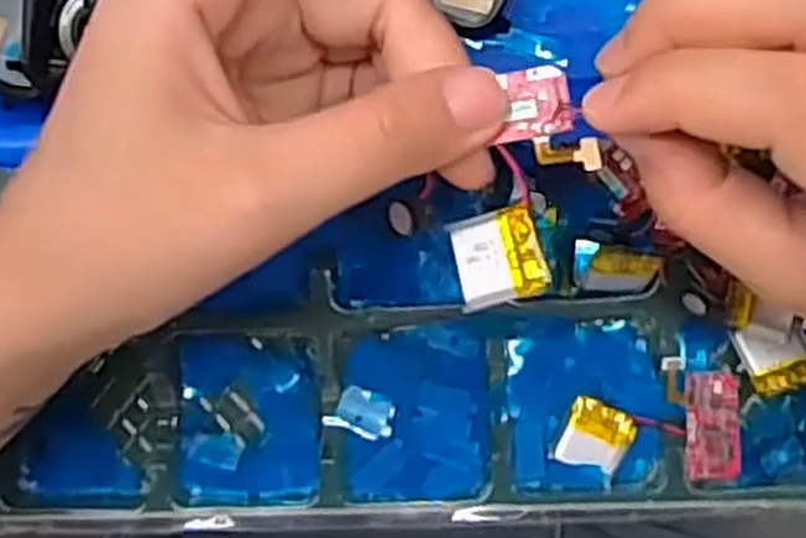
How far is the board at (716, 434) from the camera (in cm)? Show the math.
Opposite edges: (713, 371), (712, 484)
Real span ≈ 3.2 cm
Apparent span = sqrt((713 - 712)^2 + (484 - 371)^2) = 113 px
Focal length ≈ 970 px
Distance = focal length * real span / apparent span = 970 * 3.2 / 113 = 27.5 cm
